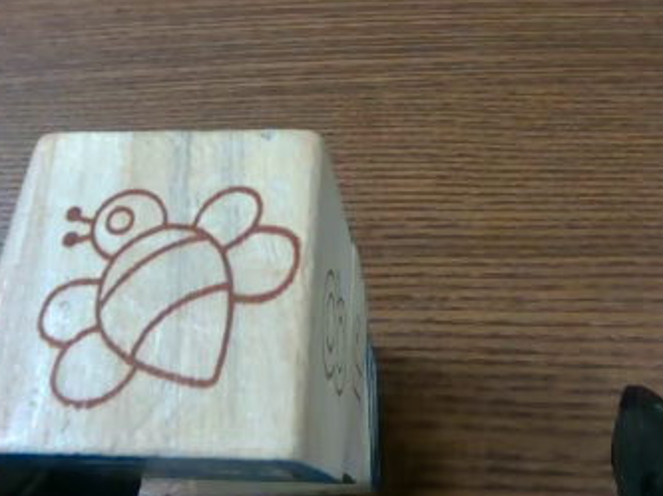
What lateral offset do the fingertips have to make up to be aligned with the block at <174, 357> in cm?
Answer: 1.8 cm to the left, more or less.
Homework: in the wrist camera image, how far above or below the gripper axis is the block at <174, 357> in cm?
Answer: 3.3 cm up relative to the gripper axis.
